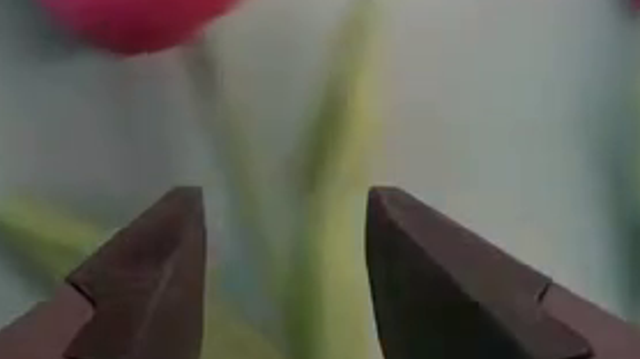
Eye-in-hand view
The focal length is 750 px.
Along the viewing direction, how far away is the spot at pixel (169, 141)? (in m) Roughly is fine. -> 0.14 meters
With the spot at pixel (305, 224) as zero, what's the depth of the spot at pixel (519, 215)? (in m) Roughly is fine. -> 0.05 meters
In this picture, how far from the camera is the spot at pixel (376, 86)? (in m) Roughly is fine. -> 0.17 meters
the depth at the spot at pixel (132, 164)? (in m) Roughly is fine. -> 0.13 meters
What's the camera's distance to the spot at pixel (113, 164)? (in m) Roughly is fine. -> 0.13 meters
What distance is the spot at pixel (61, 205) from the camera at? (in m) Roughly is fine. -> 0.12 meters
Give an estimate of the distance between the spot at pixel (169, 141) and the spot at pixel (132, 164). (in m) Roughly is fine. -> 0.01 meters
